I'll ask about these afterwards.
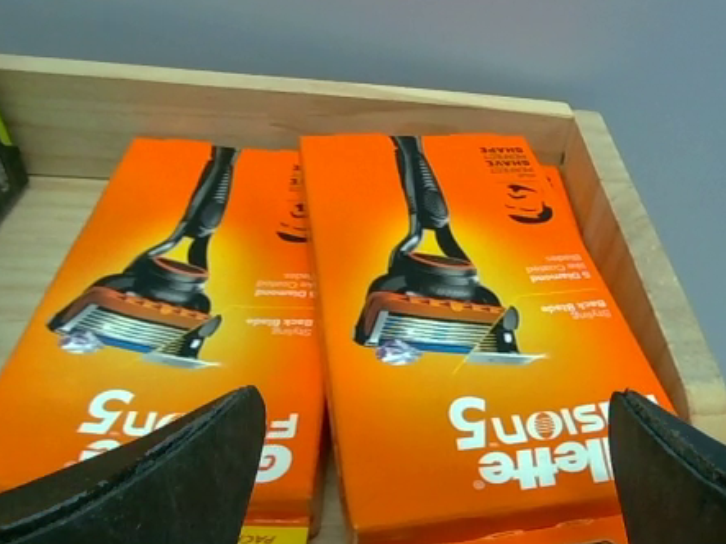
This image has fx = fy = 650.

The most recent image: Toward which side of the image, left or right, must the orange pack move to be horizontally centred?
Left
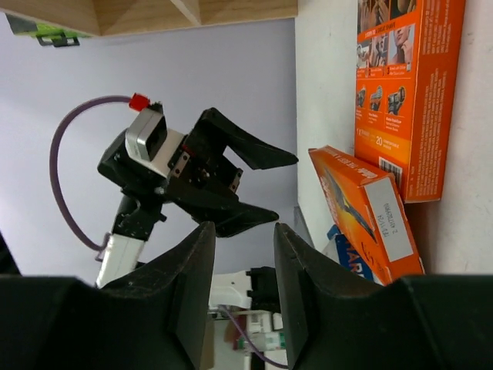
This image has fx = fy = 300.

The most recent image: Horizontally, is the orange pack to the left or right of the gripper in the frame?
Right
